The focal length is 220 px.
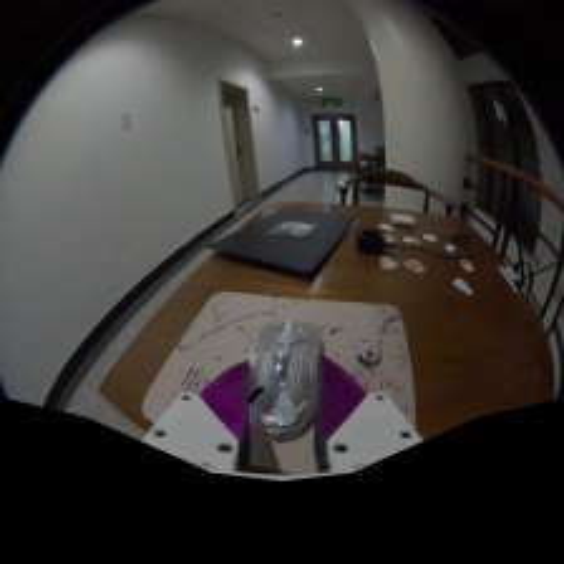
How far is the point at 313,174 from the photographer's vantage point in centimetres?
619.6

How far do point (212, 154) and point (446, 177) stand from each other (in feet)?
8.007

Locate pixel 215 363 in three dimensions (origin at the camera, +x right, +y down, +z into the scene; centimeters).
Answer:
(-7.3, 9.0, 22.2)

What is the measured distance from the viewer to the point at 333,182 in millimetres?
4989

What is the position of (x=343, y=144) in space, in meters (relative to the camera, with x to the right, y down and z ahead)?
(1.916, -4.268, 5.741)

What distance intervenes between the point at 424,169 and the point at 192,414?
1.707m

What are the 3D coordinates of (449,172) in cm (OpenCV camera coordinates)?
(114.7, -74.7, 102.4)

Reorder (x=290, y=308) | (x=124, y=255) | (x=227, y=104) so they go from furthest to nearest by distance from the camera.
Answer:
(x=227, y=104)
(x=124, y=255)
(x=290, y=308)

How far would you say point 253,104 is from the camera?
285.8 centimetres

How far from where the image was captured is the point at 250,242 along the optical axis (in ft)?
1.451

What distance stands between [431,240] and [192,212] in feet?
7.395

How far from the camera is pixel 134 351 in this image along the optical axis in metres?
0.236

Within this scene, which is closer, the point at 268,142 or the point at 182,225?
the point at 182,225

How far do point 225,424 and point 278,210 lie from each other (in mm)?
641

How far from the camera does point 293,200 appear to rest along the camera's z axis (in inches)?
146.36

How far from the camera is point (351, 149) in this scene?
5.762m

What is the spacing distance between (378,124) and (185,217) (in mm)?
6178

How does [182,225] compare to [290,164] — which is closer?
[182,225]

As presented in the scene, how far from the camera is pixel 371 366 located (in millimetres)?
202

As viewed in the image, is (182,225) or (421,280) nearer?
(421,280)

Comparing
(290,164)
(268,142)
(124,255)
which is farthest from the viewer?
(290,164)

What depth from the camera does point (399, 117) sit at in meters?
1.084

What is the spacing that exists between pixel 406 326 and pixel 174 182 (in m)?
2.195
